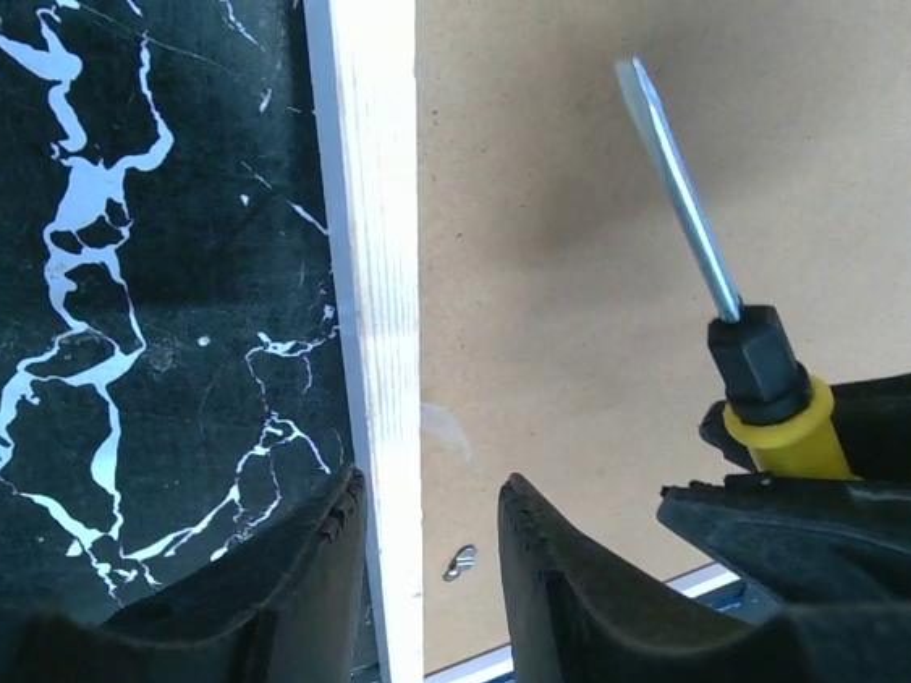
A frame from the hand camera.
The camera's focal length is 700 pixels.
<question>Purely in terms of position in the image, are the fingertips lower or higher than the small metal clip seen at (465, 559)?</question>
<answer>higher</answer>
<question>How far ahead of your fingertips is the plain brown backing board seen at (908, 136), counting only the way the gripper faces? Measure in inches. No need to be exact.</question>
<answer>4in</answer>
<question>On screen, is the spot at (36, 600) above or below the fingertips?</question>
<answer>below</answer>
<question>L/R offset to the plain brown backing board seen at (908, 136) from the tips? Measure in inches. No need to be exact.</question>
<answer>right by 5in</answer>
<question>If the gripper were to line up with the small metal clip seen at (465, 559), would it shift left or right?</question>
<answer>right</answer>
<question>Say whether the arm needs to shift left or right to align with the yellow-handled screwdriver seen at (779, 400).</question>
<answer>right</answer>
